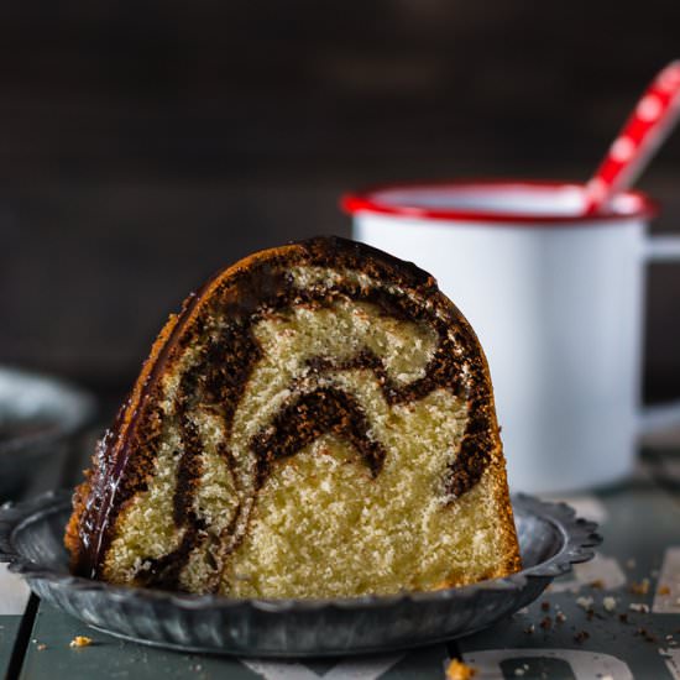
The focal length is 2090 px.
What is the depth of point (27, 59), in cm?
76.0
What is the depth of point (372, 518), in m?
0.425
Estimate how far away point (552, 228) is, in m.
0.537
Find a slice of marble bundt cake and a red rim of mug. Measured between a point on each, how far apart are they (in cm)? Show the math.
Slice of marble bundt cake: at (303, 439), depth: about 42.3 cm
Red rim of mug: at (488, 216), depth: about 53.4 cm
Difference in the image plane: about 6.9 cm
Depth difference = 53.4 - 42.3 = 11.1 cm
Total distance = sqrt(difference in the image plane^2 + depth difference^2) = sqrt(6.9^2 + 11.1^2) = 13.1 cm
